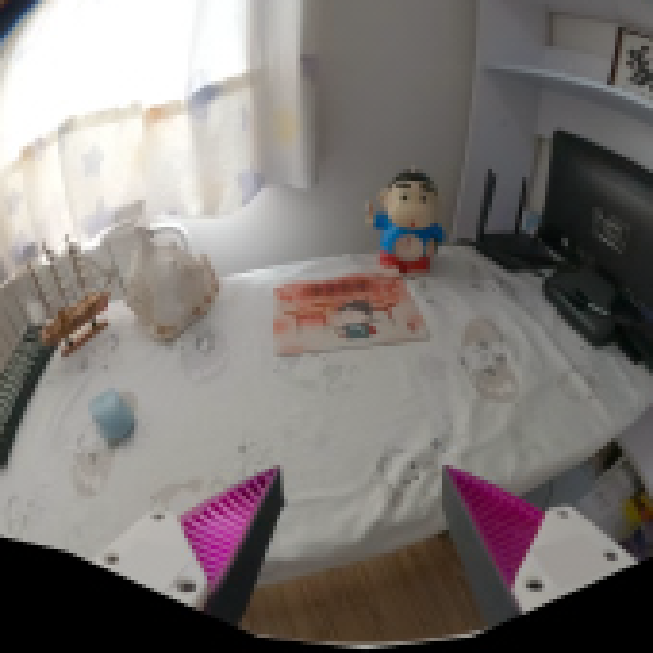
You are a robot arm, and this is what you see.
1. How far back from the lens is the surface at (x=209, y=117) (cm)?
56.9
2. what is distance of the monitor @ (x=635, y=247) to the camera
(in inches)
15.9
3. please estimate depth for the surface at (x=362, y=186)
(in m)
0.889
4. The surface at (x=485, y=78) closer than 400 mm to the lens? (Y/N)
N
